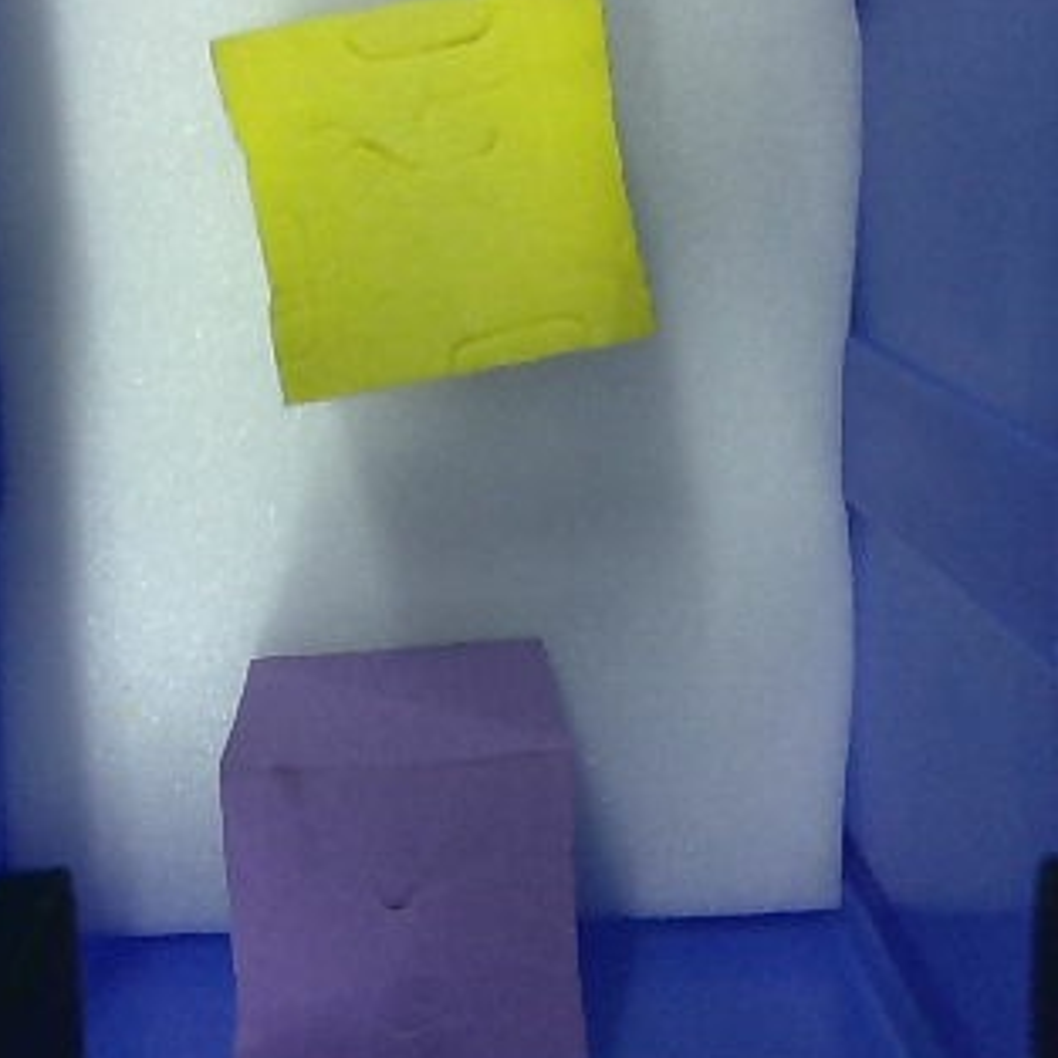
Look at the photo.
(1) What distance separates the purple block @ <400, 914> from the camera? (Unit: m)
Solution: 0.258 metres.
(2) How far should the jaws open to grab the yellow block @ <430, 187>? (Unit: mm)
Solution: 57 millimetres.
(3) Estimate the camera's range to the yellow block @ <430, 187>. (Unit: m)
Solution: 0.243 metres.
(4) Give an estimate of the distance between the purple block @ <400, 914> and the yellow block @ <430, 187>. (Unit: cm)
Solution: 12.0 centimetres.
